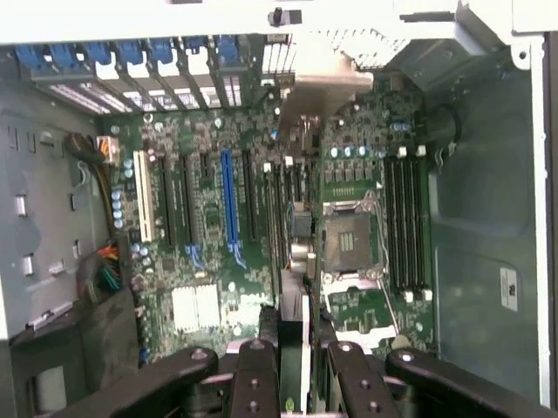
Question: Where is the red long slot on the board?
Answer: No red one; the long coloured slot is blue.

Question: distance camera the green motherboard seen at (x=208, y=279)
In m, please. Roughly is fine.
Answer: Roughly 0.34 metres.

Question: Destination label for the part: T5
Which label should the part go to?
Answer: The part should go to T5.

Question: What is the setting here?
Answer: This is the inside of an open computer case.

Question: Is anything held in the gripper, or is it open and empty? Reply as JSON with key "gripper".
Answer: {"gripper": "closed on an object"}

